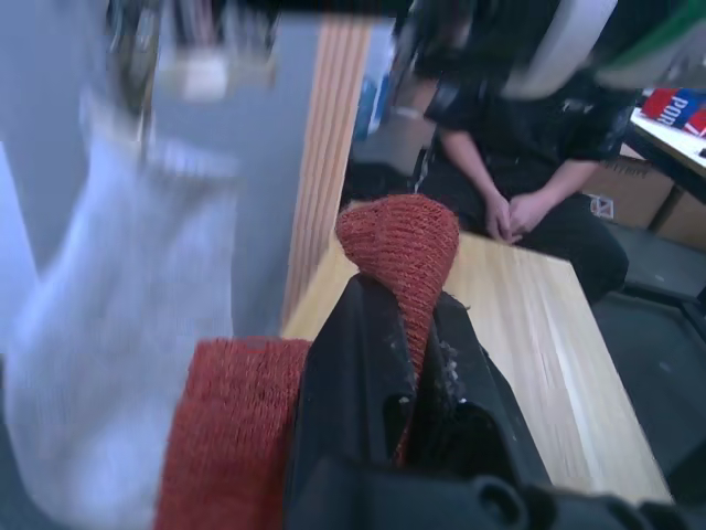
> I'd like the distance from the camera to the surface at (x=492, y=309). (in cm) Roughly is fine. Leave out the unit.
43
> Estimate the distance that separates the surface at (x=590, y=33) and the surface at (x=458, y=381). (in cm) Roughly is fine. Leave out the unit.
9
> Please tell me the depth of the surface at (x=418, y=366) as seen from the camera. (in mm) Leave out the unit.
68
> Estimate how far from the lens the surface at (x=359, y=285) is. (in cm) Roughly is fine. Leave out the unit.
8
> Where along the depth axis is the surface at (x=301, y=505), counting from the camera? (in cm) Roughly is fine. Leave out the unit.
6
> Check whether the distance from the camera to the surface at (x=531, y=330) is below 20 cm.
No
